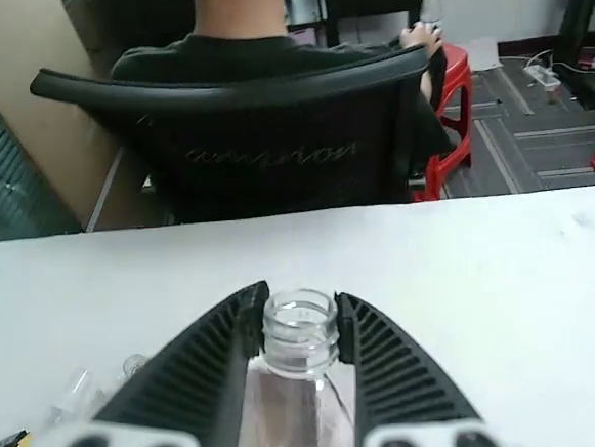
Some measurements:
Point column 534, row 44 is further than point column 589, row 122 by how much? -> 15.6 inches
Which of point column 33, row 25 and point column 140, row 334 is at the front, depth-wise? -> point column 140, row 334
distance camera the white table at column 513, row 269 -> 19.1 inches
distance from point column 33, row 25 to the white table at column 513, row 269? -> 50.9 inches
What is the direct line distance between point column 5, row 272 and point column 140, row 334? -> 9.0 inches
